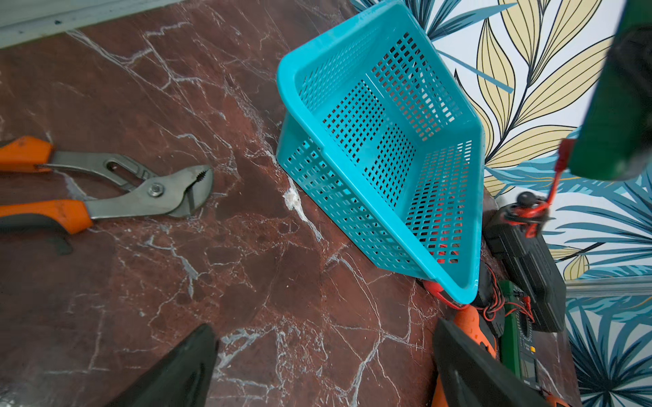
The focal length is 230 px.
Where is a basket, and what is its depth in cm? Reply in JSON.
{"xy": [381, 143], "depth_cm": 39.1}
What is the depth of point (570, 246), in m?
0.69
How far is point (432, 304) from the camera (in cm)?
34.9
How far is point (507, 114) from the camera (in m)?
0.54
